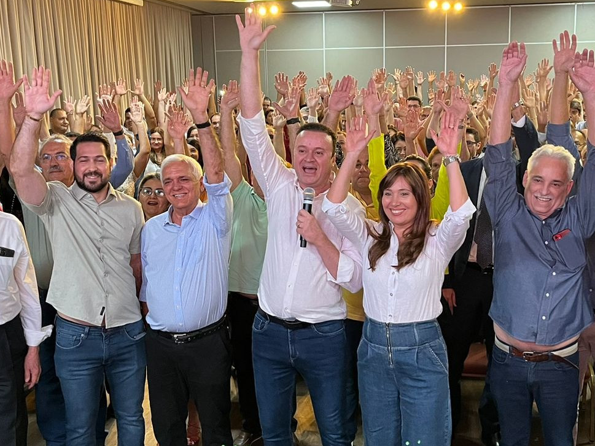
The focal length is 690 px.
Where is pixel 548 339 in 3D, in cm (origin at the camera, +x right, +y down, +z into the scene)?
(98, 45, 265)

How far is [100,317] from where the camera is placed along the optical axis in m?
3.10

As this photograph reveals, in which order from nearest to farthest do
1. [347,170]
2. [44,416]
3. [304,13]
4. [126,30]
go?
[347,170] < [44,416] < [126,30] < [304,13]

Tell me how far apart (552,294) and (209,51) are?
1315cm

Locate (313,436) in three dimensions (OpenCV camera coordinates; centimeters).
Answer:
(9, 122, 397)

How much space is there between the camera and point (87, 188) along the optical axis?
3.12 meters

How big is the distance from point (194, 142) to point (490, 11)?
10.1 metres

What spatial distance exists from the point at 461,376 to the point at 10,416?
2199mm

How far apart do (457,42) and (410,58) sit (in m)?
0.97

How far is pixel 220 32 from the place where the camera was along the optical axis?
48.4ft

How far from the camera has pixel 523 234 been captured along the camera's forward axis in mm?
2688

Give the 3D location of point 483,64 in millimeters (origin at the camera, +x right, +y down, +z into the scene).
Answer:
(3716, -3162, 13721)

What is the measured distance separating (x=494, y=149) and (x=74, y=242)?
1838mm

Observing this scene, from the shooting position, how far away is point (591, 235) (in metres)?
2.81

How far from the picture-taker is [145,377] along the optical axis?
332 centimetres

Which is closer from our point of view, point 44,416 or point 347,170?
point 347,170

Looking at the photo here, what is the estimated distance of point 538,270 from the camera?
8.69ft

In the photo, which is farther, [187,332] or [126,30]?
[126,30]

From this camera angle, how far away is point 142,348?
3.27 m

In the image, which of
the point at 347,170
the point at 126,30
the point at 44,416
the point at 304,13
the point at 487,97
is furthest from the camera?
the point at 304,13

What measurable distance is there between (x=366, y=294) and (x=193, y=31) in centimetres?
1312

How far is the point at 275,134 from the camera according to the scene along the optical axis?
468cm
